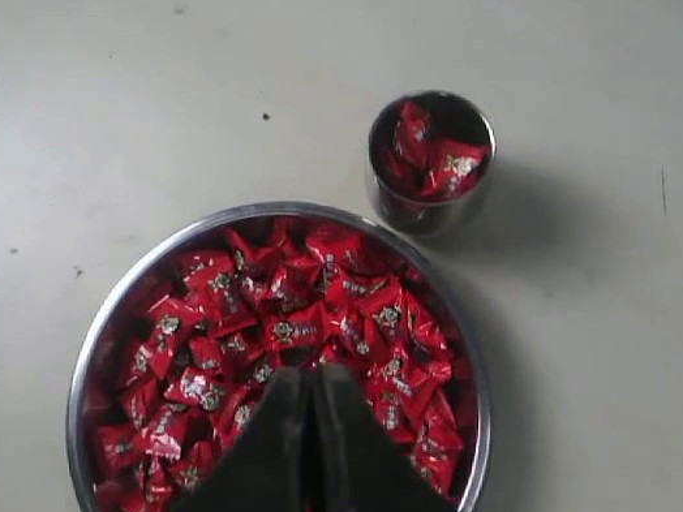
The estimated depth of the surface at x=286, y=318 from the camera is 38.6 cm.
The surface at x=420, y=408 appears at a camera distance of 35.7 cm.
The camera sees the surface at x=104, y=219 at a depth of 43.0 cm.
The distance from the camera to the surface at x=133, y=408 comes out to 37.2 cm.
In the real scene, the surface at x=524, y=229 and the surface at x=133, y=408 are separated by 25.6 cm, point to point.
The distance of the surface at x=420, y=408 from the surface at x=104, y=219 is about 24.1 cm.
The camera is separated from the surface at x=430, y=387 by 35.8 cm.
